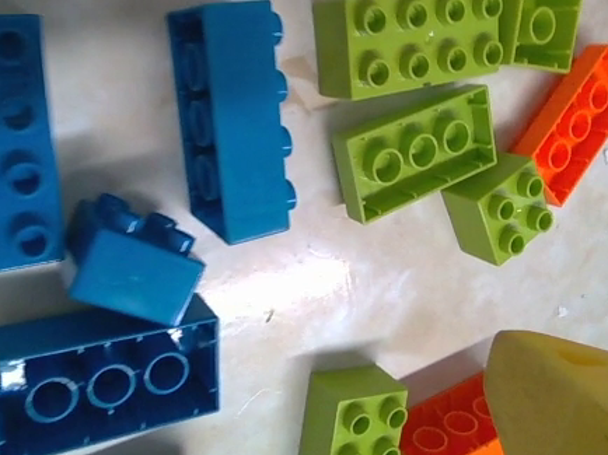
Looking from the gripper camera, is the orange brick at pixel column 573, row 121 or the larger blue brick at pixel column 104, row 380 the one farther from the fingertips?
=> the orange brick
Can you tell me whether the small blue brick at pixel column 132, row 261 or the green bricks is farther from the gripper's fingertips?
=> the green bricks
